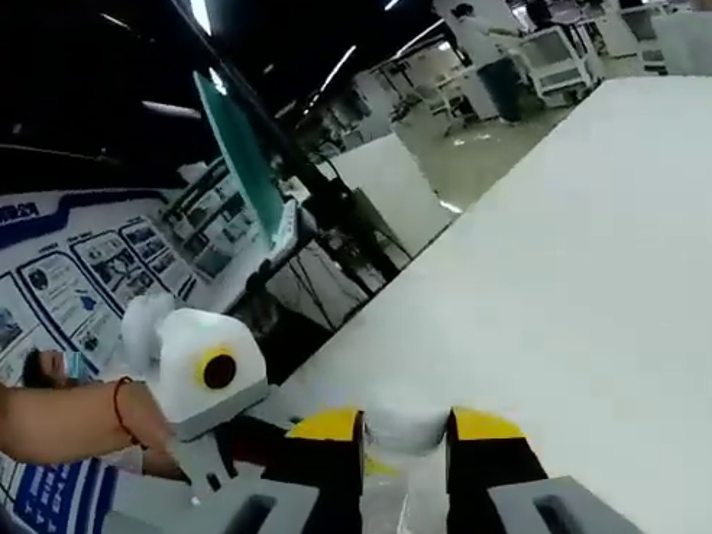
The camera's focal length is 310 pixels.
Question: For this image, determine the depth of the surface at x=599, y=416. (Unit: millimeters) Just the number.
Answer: 135

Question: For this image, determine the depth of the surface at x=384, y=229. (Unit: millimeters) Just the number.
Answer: 1910

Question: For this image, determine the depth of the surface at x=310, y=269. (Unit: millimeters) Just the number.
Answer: 1691

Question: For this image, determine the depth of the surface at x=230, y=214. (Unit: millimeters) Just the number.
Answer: 4289

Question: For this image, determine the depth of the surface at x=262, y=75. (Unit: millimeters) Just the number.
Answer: 4047

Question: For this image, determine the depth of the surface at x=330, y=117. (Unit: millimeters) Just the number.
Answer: 4974

